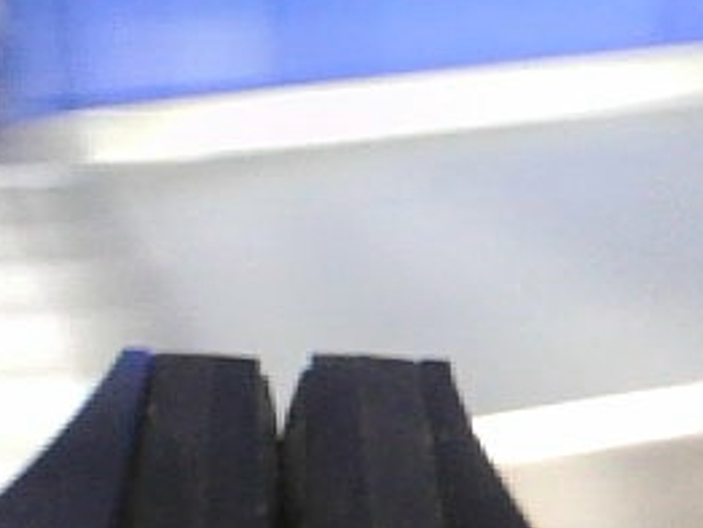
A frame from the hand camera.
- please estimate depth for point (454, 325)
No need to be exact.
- Point (454, 325) sits about 31 centimeters away.
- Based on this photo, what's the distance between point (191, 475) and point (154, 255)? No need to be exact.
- Somewhere around 25 centimeters.
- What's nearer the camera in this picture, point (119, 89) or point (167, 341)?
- Point (167, 341) is in front.
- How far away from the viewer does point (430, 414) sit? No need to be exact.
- Roughly 11 centimeters from the viewpoint.
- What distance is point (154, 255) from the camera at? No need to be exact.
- The depth is 35 centimeters.
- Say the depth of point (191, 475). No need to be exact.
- That's 10 centimeters.
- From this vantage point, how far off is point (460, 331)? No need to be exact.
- Around 30 centimeters.
